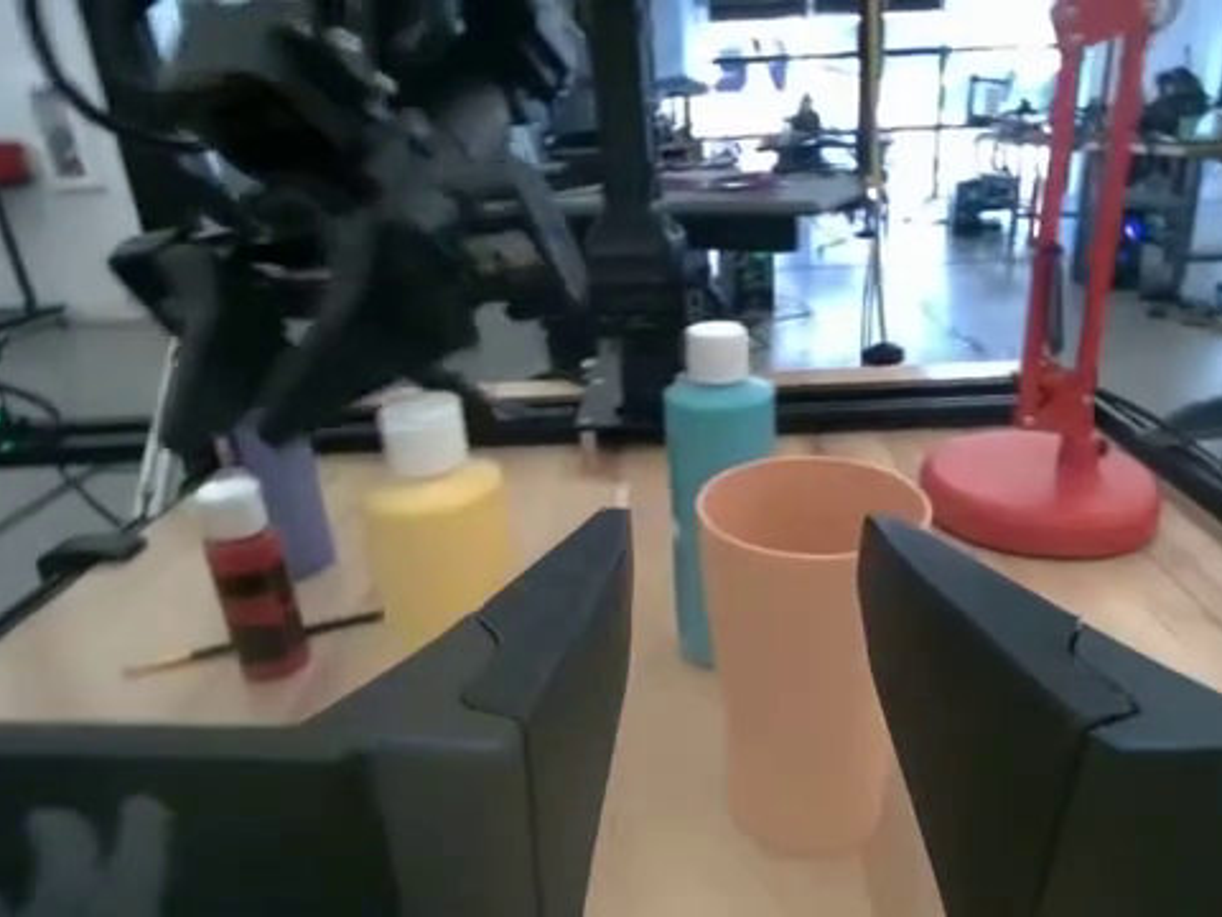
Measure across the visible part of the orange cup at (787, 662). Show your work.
Actual size ≈ 14.3 cm
Opposite edges: (758, 841), (822, 457)
Apparent size = sqrt((822 - 758)^2 + (841 - 457)^2) = 389 px
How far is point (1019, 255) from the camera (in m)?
5.230
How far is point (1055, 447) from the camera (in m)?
0.567
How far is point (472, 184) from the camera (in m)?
0.263
